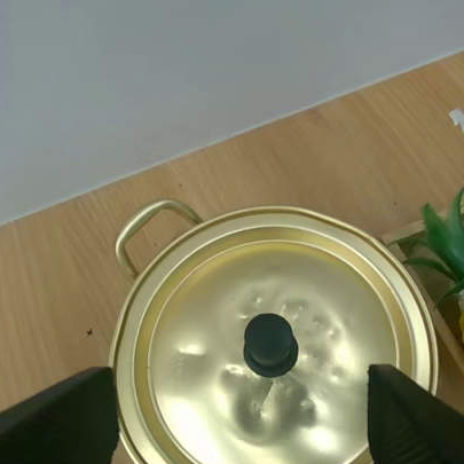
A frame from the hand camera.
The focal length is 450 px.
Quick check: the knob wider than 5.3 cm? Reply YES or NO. NO
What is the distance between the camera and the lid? around 22 cm
